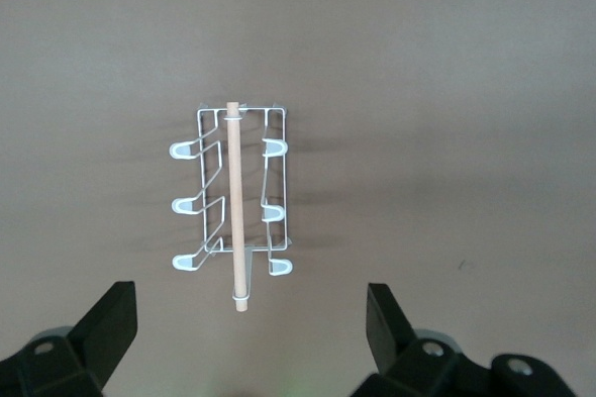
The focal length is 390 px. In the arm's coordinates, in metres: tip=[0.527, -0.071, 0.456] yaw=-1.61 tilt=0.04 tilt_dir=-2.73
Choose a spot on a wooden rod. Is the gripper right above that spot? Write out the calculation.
Wooden rod: at (233, 106)
Spot straight below the gripper: (264, 163)
Gap right in the picture ≈ -0.029 m
Gap up in the picture ≈ 0.087 m
Picture right, in the arm's axes = (cos(yaw), sin(yaw)) = (cos(-1.61), sin(-1.61)) = (-0.039, -0.999)
Picture up, in the arm's axes = (-sin(yaw), cos(yaw)) = (0.999, -0.039)
Move = gap right × picture right + gap up × picture up = -0.029 × (-0.039, -0.999) + 0.087 × (0.999, -0.039) = (0.088, 0.026) m
Target = tip + move = (0.527, -0.071) + (0.088, 0.026) = (0.615, -0.045) m
Distance to move = √(0.088² + 0.026²) = 0.092 m
Lined up (within 0.02 m)? 0.092 ≥ 0.02, so no
